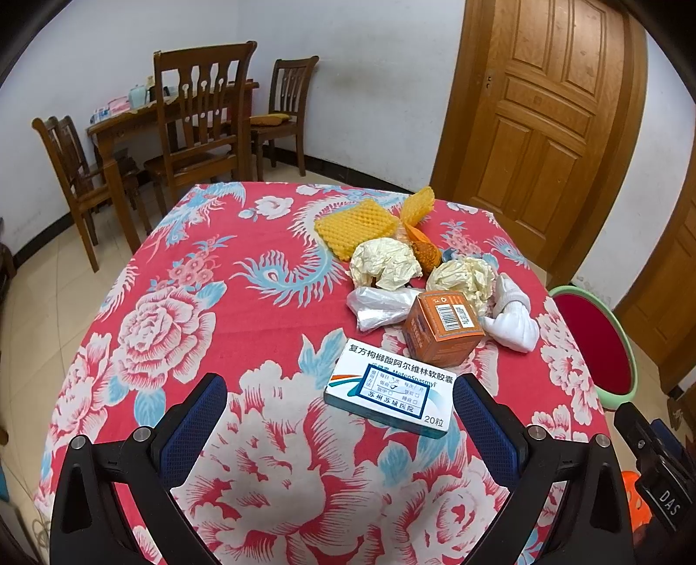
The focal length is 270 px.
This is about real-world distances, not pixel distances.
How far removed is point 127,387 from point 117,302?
11.5 centimetres

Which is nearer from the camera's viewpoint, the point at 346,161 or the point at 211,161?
the point at 211,161

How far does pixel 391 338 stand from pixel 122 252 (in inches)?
62.58

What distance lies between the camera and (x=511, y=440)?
6.0 centimetres

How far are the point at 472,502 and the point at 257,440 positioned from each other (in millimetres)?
160

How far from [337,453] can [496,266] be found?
31.9cm

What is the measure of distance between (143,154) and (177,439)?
2510 mm

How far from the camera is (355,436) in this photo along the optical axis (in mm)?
165

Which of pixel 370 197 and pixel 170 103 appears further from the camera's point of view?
pixel 170 103

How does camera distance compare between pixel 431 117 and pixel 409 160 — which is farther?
pixel 409 160

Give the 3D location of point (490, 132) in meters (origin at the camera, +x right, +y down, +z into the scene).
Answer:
(0.825, -0.881, 1.230)

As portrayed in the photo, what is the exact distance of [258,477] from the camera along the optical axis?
0.13 metres

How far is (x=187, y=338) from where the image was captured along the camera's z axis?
0.20m

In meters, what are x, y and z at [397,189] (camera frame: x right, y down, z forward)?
(0.317, -0.595, 1.624)

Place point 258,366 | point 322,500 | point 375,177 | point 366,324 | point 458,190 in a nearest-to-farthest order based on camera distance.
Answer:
point 322,500 < point 258,366 < point 366,324 < point 458,190 < point 375,177

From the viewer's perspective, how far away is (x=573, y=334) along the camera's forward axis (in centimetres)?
40.4

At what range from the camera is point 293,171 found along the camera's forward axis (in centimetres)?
195.9

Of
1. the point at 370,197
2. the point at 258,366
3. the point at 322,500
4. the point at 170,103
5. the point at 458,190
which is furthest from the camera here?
the point at 458,190

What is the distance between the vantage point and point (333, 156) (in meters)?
1.78

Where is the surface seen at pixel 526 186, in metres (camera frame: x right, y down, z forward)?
(1.041, -0.572, 1.252)

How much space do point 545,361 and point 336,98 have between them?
1.85 meters

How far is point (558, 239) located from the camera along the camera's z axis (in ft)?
4.09

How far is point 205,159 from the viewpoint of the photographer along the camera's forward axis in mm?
976
